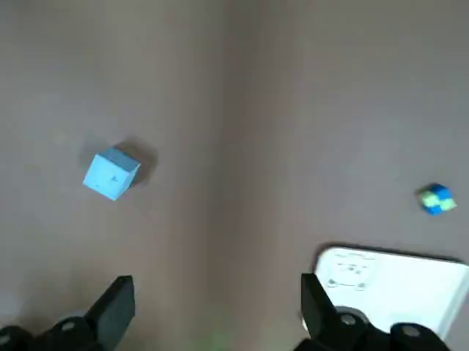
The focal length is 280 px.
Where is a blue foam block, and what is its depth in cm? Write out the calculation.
Position in the image: (110, 174)
Edge pixels: (100, 193), (123, 151)
Apparent size = sqrt((123 - 100)^2 + (193 - 151)^2) = 48 px
Physical size: about 8.0 cm
Distance from the camera = focal length * physical size / apparent size = 280 * 8.0 / 48 = 46.7 cm
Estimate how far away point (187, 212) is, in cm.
53.5
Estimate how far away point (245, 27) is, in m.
0.427
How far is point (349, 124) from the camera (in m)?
0.473
